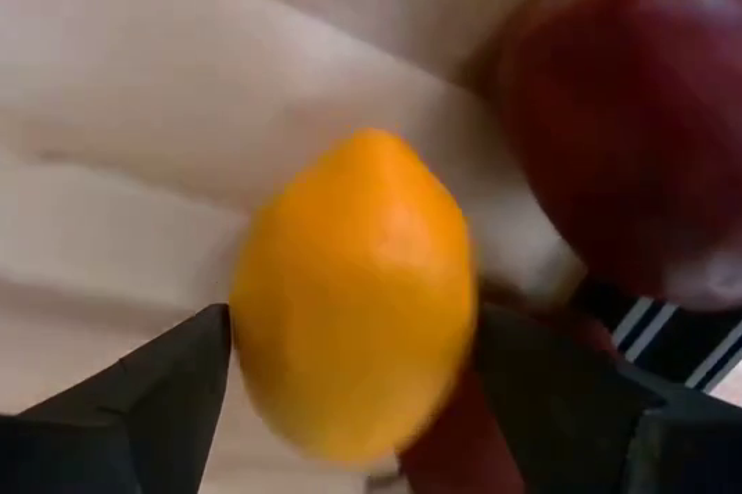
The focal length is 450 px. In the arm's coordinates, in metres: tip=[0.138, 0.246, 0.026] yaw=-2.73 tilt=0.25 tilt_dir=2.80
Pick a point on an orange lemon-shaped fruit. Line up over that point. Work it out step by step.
Orange lemon-shaped fruit: at (351, 293)
Going straight down, the gripper lands at: (358, 323)
Error right in the picture ≈ -0.005 m
Error up in the picture ≈ 0.016 m
Picture right, in the arm's axes = (cos(yaw), sin(yaw)) = (cos(-2.73), sin(-2.73)) = (-0.916, -0.400)
Picture up, in the arm's axes = (-sin(yaw), cos(yaw)) = (0.400, -0.916)
Move = error right × picture right + error up × picture up = -0.005 × (-0.916, -0.400) + 0.016 × (0.400, -0.916) = (0.011, -0.013) m
Target = tip + move = (0.138, 0.246) + (0.011, -0.013) = (0.149, 0.233) m
Distance to move = √(0.011² + (-0.013)²) = 0.017 m
Lined up to begin with (within 0.02 m)? 0.017 < 0.02, so yes
